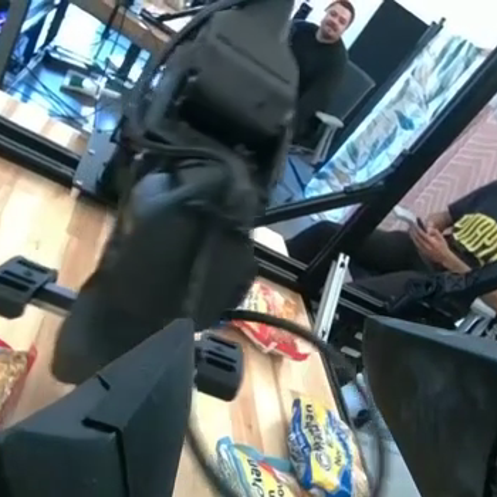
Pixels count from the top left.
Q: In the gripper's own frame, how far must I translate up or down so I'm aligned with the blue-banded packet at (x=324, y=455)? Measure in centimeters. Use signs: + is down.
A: 28.8
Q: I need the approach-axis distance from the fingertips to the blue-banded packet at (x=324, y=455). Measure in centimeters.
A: 27.3
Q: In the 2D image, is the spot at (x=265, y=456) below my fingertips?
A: yes
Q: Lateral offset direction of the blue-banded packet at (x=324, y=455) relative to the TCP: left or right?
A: right
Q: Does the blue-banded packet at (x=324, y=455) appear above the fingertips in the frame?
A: no
